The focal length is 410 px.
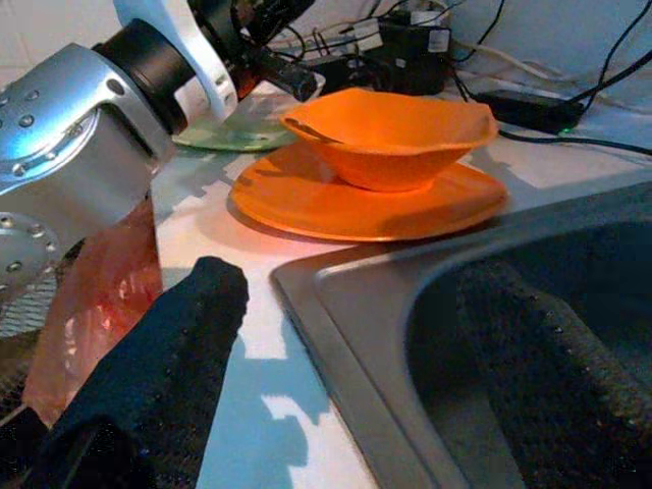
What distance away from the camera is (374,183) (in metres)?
0.36

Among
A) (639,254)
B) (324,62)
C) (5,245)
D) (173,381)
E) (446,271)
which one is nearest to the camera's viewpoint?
(173,381)

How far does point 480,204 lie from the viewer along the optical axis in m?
0.34

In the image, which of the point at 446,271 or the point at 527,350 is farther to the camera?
the point at 446,271

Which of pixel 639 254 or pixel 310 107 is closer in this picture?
pixel 639 254

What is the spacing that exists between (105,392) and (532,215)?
0.36 m

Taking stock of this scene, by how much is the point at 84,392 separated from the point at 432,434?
6.20 inches

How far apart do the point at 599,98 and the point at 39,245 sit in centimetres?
61.0

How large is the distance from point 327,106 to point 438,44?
37.3 centimetres

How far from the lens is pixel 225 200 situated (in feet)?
1.25

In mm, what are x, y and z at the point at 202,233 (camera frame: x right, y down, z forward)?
(-99, -5, 331)

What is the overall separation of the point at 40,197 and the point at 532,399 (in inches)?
7.06

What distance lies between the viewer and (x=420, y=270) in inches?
11.13

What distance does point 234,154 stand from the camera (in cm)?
47.9

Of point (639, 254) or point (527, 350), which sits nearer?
point (527, 350)

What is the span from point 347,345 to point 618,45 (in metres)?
0.50

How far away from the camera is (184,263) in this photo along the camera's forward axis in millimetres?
296

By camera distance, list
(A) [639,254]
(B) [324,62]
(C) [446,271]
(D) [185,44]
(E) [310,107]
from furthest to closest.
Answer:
(B) [324,62] → (E) [310,107] → (A) [639,254] → (C) [446,271] → (D) [185,44]

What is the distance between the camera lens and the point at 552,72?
566 mm

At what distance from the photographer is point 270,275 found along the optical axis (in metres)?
0.28

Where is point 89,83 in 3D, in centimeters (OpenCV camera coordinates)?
(-9.6, -6.4, 16.6)

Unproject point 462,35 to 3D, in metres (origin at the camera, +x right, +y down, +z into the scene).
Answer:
(0.244, -0.361, 0.719)

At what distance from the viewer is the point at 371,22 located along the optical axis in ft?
2.38
